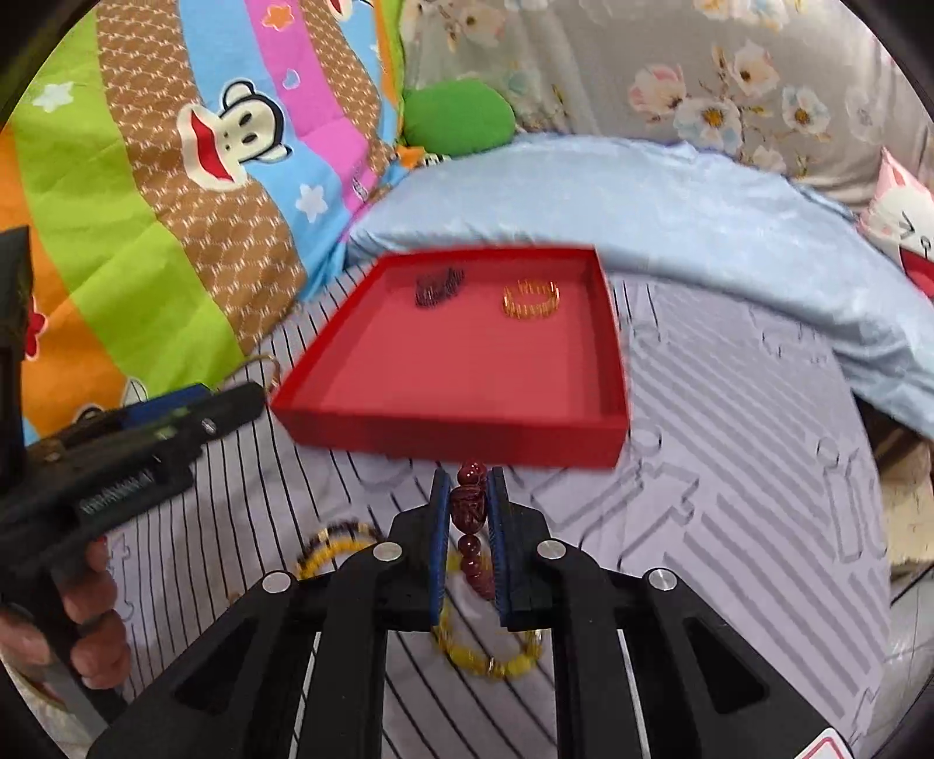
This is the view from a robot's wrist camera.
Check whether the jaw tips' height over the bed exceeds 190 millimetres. No.
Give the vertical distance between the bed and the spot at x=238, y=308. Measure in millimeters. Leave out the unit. 53
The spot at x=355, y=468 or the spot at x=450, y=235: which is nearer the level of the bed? spot at x=355, y=468
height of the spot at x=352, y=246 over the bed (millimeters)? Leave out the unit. 16
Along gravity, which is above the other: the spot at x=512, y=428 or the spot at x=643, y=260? spot at x=512, y=428
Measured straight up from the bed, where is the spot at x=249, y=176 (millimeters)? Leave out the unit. 188
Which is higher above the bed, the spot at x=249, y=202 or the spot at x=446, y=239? spot at x=249, y=202
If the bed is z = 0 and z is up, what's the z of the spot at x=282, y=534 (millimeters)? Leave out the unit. 0
